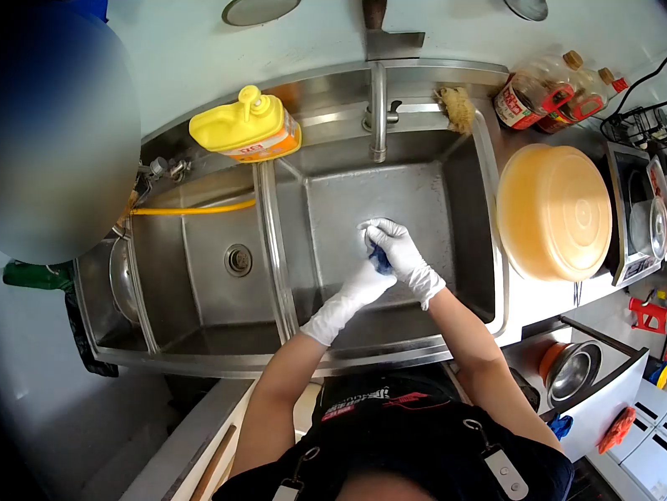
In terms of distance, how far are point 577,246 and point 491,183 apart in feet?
0.797

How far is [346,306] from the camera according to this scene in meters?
0.389

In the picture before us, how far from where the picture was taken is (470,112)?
0.438m

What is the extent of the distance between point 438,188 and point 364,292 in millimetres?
508

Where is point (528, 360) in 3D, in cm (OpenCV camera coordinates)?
(113.4, 64.5, 107.6)

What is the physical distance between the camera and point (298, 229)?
0.738 m

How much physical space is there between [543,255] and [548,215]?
81 mm

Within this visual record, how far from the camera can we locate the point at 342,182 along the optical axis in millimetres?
785

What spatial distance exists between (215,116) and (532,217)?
56.4cm

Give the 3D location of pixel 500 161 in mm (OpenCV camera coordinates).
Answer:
(395, -223, 497)

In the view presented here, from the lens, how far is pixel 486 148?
461 mm

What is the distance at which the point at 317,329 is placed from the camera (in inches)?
14.91

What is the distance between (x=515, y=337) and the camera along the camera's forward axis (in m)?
0.477

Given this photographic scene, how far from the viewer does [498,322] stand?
486mm

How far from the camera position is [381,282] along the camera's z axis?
42.5 cm

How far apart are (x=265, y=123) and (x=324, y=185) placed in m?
0.446

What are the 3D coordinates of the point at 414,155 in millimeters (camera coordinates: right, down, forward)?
(235, -287, 701)

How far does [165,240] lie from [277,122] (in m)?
0.671
